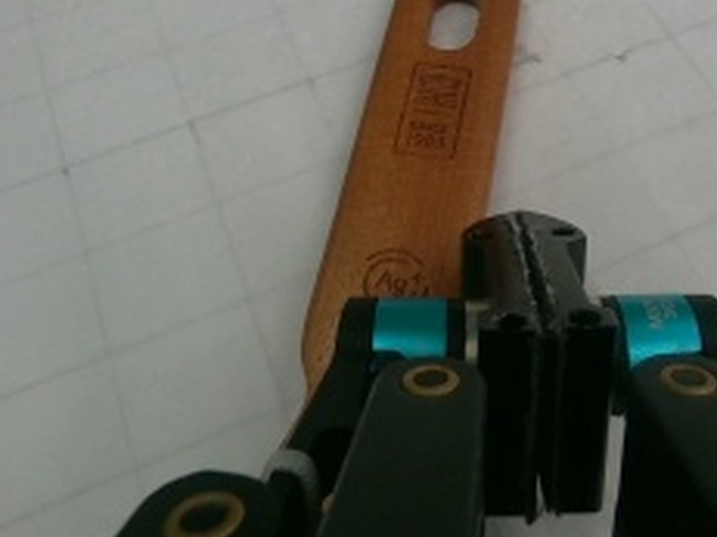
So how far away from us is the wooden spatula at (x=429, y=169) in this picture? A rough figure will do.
Looks like 0.11 metres.

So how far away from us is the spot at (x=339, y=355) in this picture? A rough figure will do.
Looks like 0.08 metres.

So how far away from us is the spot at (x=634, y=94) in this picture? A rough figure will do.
Looks like 0.13 metres.

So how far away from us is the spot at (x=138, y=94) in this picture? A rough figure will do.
Looks like 0.14 metres.

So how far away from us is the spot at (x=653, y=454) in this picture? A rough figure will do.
Looks like 0.06 metres.

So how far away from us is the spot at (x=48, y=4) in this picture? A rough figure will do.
Looks like 0.15 metres.

